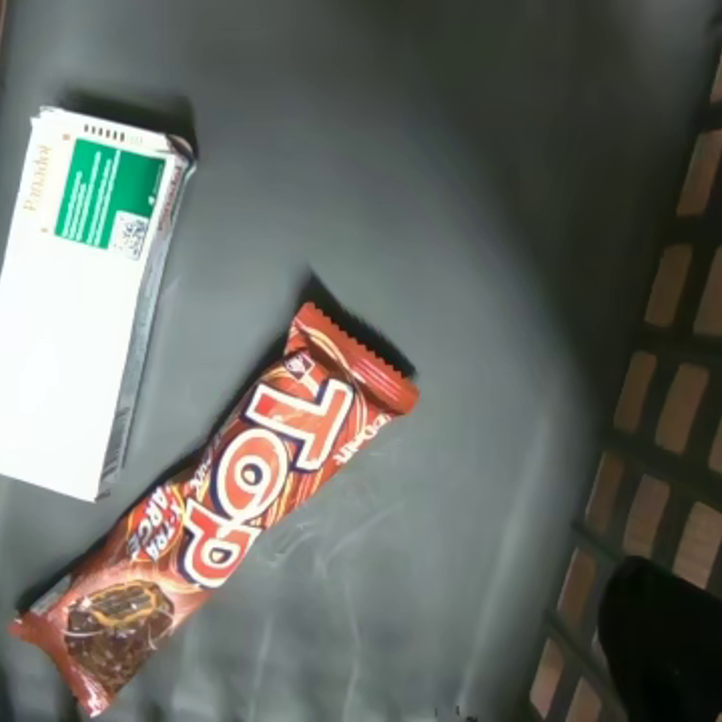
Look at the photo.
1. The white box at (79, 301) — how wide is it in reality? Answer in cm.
5.2
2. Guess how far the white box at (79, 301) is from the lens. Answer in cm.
22.2
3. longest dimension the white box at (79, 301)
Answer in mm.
140
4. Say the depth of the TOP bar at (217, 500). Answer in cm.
23.1
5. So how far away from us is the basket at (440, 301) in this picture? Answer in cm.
24.1
